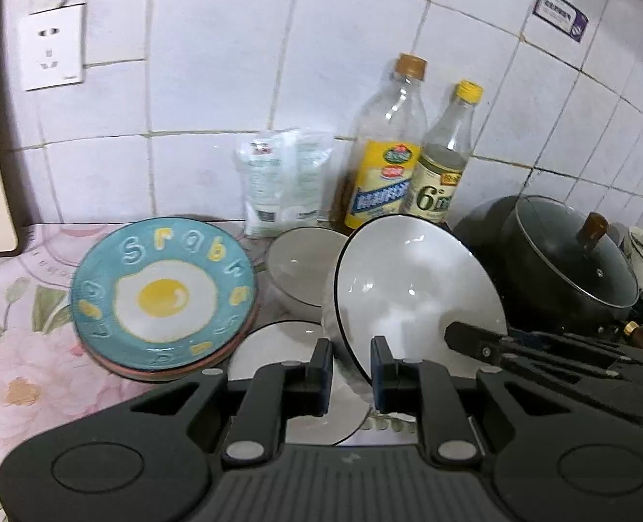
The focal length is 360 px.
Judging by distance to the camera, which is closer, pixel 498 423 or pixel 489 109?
pixel 498 423

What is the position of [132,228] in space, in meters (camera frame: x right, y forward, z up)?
(-0.224, 0.385, 0.038)

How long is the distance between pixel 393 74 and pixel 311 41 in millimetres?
103

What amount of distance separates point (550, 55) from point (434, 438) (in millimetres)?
572

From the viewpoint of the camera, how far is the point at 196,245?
0.41 meters

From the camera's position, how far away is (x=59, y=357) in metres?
0.30

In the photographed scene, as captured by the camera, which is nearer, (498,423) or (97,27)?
(498,423)

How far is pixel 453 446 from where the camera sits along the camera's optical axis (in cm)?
5.9

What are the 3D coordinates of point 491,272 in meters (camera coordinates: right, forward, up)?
(0.267, 0.524, -0.018)

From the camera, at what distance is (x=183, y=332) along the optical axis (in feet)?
1.09

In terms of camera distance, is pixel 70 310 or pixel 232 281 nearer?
pixel 70 310

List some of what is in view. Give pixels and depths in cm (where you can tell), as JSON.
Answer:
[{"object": "white bag", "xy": [287, 181], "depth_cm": 43.5}, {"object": "wall socket", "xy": [52, 48]}, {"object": "blue fried-egg plate", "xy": [166, 297], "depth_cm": 35.6}, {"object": "white dish", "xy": [287, 345], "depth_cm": 36.1}, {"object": "dark lidded pot", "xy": [568, 258], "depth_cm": 40.5}]

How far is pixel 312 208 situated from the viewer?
1.530 feet

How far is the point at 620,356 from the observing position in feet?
0.48

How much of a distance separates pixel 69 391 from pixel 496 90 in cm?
64.1

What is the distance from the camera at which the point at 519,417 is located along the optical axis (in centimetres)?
6.4

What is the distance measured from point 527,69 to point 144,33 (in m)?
0.51

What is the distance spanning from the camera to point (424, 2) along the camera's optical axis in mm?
331
